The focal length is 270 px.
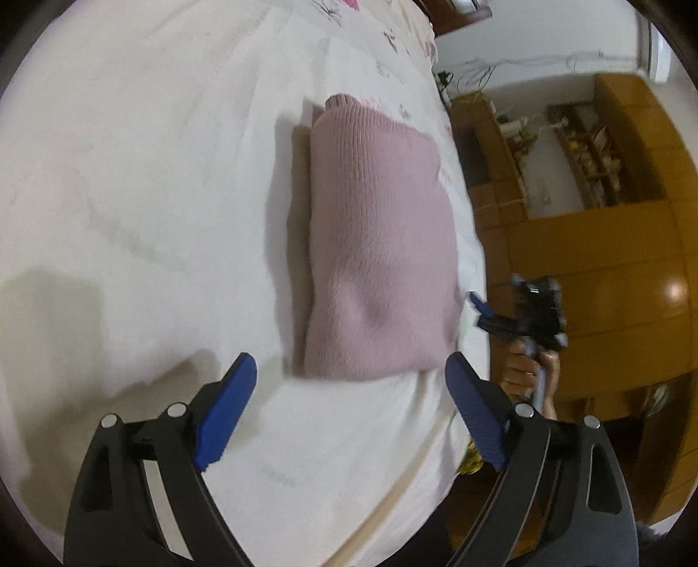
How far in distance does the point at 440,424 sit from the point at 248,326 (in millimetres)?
274

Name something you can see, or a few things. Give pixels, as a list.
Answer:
- white floral bedspread (131,175)
- pink knit garment (380,244)

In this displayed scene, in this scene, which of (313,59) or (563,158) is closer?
(313,59)

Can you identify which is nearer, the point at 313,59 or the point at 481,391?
the point at 481,391

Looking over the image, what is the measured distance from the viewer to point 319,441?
148 millimetres

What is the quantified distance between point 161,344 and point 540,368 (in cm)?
42.5

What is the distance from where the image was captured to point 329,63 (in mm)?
237

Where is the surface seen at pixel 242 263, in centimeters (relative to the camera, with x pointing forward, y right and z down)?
(13.4, -5.7, -1.3)

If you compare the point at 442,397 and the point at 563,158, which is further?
the point at 563,158

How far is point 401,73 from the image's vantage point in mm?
432

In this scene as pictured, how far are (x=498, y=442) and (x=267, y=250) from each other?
14.3 cm

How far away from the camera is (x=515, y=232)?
1421 mm

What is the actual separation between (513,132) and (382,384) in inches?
87.31

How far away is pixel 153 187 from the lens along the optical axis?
95 mm

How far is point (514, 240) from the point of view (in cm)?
142.1

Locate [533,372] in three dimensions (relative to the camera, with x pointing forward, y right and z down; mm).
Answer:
(305, 263, 122)

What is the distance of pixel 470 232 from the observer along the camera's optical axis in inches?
23.72

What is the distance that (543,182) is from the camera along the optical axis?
5.756 ft
